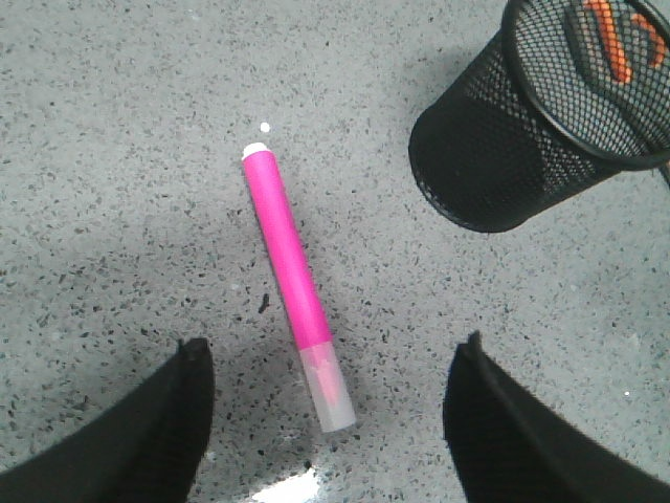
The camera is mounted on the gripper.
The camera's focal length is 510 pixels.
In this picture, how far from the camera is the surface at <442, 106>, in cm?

about 25.9 centimeters

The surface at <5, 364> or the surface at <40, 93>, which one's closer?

the surface at <5, 364>

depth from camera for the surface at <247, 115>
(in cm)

about 25.8 centimeters

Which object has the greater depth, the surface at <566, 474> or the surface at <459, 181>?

the surface at <459, 181>

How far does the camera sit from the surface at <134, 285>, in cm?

about 22.0 centimeters

